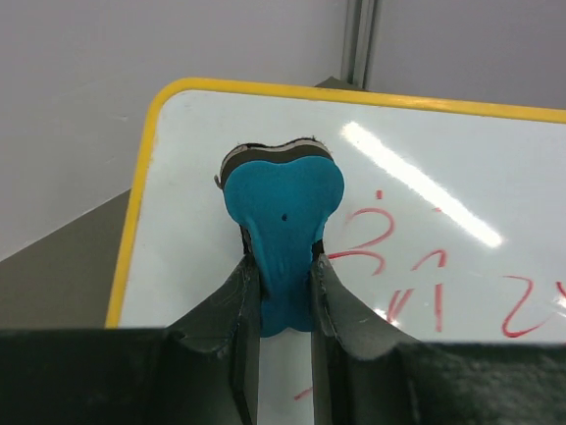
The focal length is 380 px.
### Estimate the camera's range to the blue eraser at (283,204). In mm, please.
About 117 millimeters.

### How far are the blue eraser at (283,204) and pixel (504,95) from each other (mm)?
approx 403 millimeters

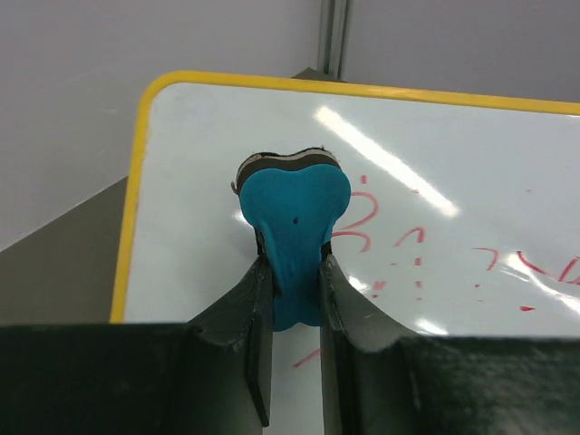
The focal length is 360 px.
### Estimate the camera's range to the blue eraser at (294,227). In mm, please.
About 120 millimeters.

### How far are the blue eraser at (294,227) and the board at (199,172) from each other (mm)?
approx 71 millimeters

